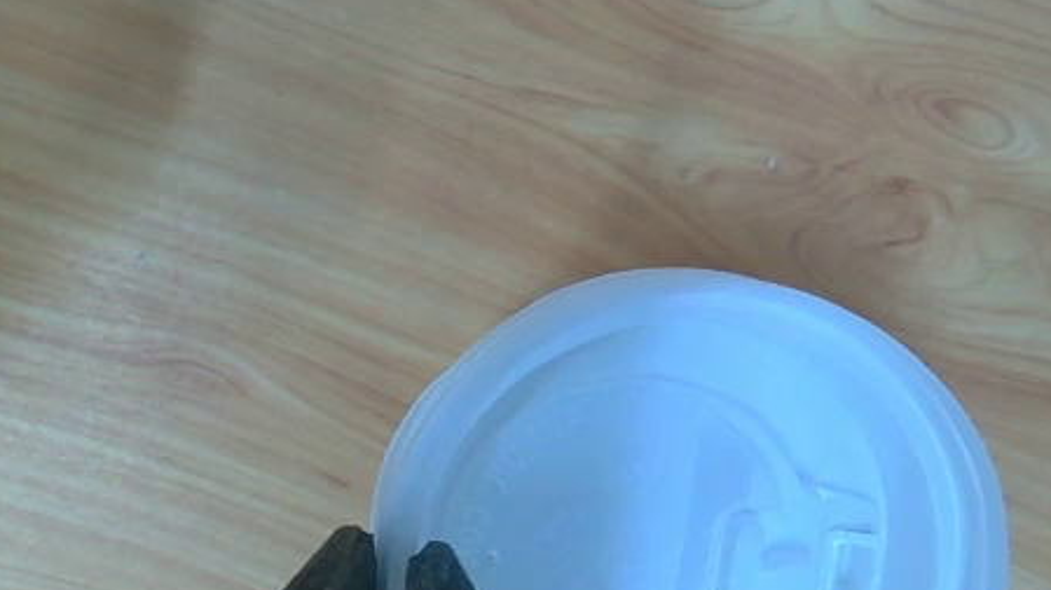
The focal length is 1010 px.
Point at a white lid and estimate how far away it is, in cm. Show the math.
Position in the image: (691, 462)
Opposite edges: (376, 509), (993, 468)
Apparent size = √((993 − 376)² + (509 − 468)²) = 618 px
Real size ≈ 9.7 cm
Depth = focal length × real size ÷ apparent size = 1010 × 9.7 ÷ 618 = 15.9 cm
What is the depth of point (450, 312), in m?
0.171
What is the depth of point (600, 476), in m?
0.162
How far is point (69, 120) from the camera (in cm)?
16.5
